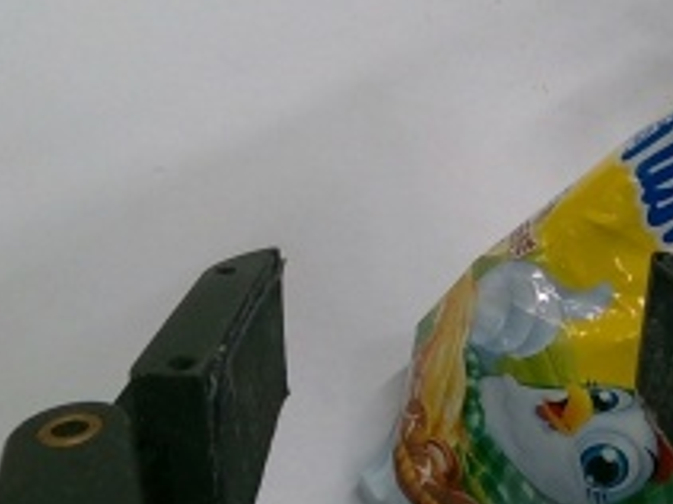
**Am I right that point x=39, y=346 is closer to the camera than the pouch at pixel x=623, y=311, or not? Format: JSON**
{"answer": false}

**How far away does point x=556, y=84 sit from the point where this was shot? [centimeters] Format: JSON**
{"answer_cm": 35.6}

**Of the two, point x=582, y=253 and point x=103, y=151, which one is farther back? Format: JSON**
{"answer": "point x=103, y=151"}

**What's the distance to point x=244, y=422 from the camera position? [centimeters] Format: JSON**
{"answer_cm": 8.6}

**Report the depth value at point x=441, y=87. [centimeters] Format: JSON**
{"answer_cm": 32.7}

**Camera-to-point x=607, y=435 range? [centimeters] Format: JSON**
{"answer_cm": 14.1}

